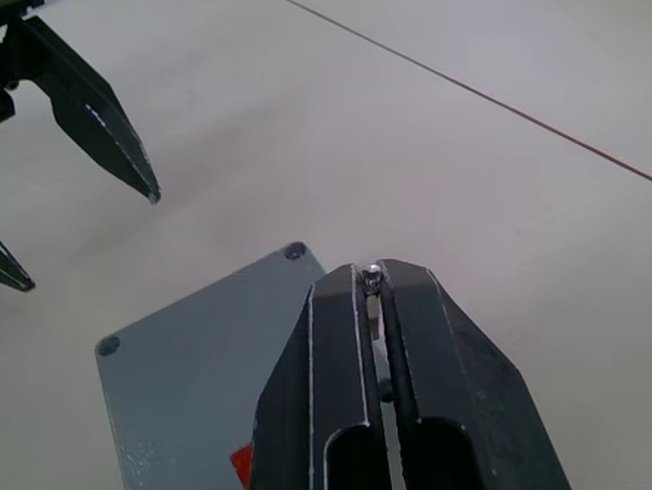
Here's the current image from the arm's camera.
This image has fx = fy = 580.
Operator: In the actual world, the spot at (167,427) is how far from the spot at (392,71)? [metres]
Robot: 0.280 m or so.
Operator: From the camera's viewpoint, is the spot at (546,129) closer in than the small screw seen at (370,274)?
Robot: No
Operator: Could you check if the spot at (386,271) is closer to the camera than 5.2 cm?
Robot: No
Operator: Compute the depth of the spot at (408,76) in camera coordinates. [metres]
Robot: Maybe 0.351 m.
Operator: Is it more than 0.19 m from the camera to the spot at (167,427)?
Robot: No
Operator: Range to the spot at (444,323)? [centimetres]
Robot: Maybe 7.4 cm.
